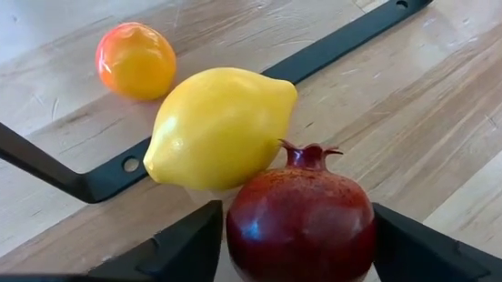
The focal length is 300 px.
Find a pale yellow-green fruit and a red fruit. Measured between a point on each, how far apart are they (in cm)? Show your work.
Pale yellow-green fruit: at (223, 117), depth ≈ 9.9 cm
Red fruit: at (302, 227), depth ≈ 8.2 cm
Offset in the image plane ≈ 4.2 cm
Depth offset = 9.9 − 8.2 = 1.7 cm
Distance = √(offset in the image plane² + depth offset²) = √(4.2² + 1.7²) = 4.5 cm
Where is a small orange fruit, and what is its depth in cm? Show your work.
Pixel: (134, 55)
Edges: (125, 94), (147, 26)
Apparent span = √((147 − 125)² + (94 − 26)²) = 71 px
Real span ≈ 3.0 cm
Distance = focal length × real span ÷ apparent span = 300 × 3.0 ÷ 71 = 12.7 cm
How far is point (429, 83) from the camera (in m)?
0.15
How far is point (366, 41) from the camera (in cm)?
16.0
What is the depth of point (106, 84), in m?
0.12
